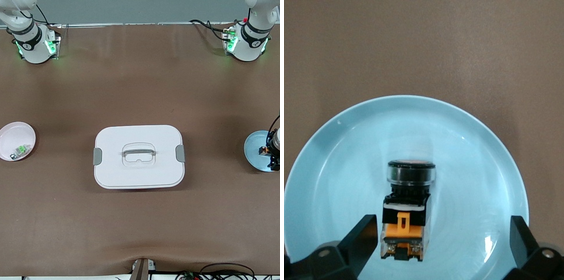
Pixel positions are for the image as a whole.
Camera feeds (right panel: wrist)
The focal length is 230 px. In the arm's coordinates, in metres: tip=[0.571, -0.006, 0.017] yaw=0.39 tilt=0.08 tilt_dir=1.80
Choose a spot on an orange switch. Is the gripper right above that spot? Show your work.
Orange switch: pixel (407, 209)
Where the gripper would land: (445, 217)
Error right in the image ≈ -0.023 m
Error up in the image ≈ 0.018 m
Image right, in the arm's axes = (cos(yaw), sin(yaw)) = (cos(0.39), sin(0.39)) = (0.925, 0.380)
Image up, in the arm's axes = (-sin(yaw), cos(yaw)) = (-0.380, 0.925)
Move = error right × image right + error up × image up = -0.023 × (0.925, 0.380) + 0.018 × (-0.380, 0.925) = (-0.028, 0.008) m
Target = tip + move = (0.571, -0.006) + (-0.028, 0.008) = (0.543, 0.002) m
Distance to move = √((-0.028)² + 0.008²) = 0.029 m
Lined up (within 0.02 m)? 0.029 ≥ 0.02, so no
